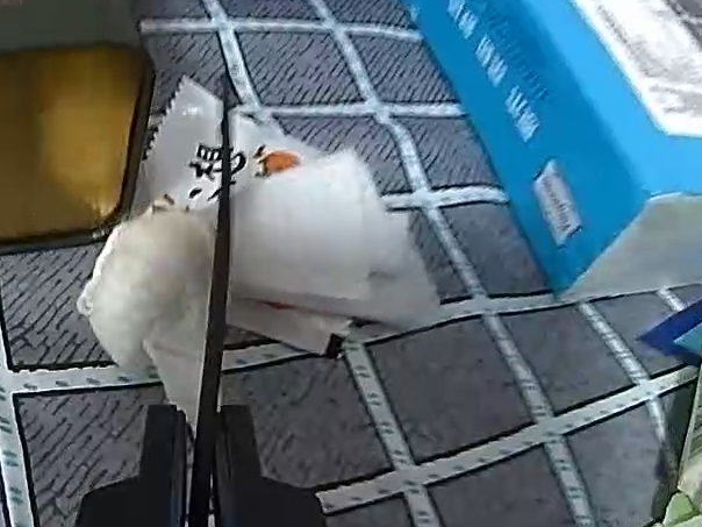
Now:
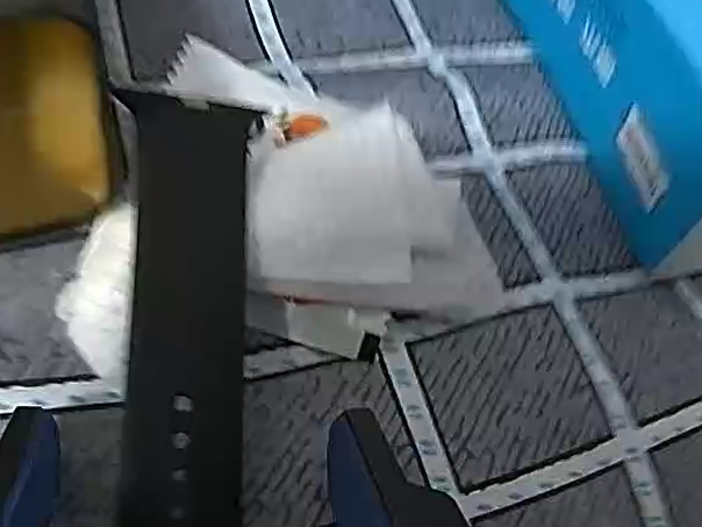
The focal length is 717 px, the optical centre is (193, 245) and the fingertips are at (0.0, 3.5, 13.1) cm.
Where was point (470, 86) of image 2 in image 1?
[410, 135]
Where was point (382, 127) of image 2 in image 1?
[346, 166]
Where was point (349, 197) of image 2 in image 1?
[320, 223]
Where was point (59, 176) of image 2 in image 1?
[71, 189]
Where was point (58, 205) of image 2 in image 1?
[69, 215]
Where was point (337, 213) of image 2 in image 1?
[310, 236]
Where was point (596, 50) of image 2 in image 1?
[521, 111]
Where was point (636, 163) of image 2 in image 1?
[551, 205]
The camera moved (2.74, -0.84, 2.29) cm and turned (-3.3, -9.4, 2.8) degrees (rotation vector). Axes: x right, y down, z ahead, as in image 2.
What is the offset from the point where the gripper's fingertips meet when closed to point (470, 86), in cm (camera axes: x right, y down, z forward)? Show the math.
Match in image 1: (410, 135)
Lens distortion: too large to triangulate
Depth ≈ 18.1 cm
Right of the camera ≈ 7.5 cm
Down from the camera ≈ -4.3 cm
From the fingertips = (right, down, depth) − fingertips = (7.5, -4.3, 18.1) − (0.0, 3.5, 13.1) = (7.5, -7.8, 5.0) cm
Is that point where the fingertips would close? no
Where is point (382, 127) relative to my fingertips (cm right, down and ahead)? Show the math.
Match in image 1: (346, 166)
Lens distortion: small
With the camera's turn undone = (346, 166) rotated by (3.3, 9.4, -2.8) degrees = (471, 108)
Disparity in x = 471 − 382 = 89 px
Pixels from centre = 471 − 193 = 278 px
Depth = (focal length × move right − pixels from centre × move ahead) ÷ disparity = (717 × 2.74 − 278 × 2.29) ÷ 89 = (1964.58 − 636.62) ÷ 89 = 1327.96 ÷ 89 = 14.9 cm
Right of the camera = (x − centre x) × depth ÷ focal length = (382 − 193) × 14.9 ÷ 717 = 3.9 cm
Down from the camera = (y − centre y) × depth ÷ focal length = (127 − 245) × 14.9 ÷ 717 = -2.5 cm
From the fingertips = (right, down, depth) − fingertips = (3.9, -2.5, 14.9) − (0.0, 3.5, 13.1) = (3.9, -6.0, 1.8) cm
Is that point where the fingertips would close? no
